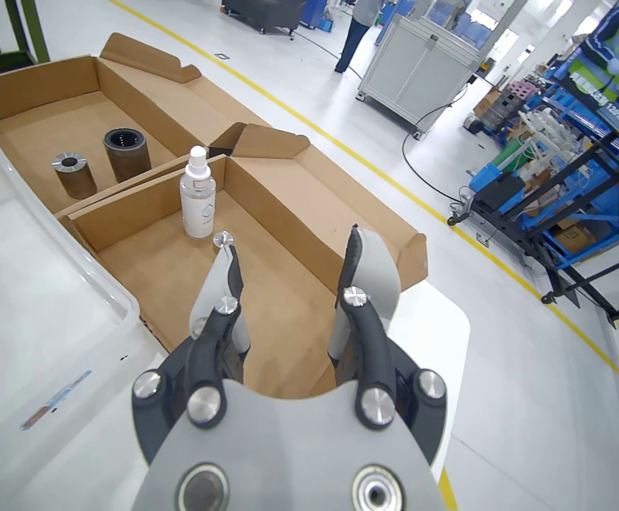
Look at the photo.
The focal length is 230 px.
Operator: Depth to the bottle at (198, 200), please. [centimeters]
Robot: 28.0 centimeters.
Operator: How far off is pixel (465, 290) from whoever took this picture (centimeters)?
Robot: Its depth is about 146.6 centimeters.
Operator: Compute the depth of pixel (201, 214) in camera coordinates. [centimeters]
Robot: 30.0 centimeters, roughly.
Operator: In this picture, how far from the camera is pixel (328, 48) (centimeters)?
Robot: The camera is 377.7 centimeters from pixel (328, 48).
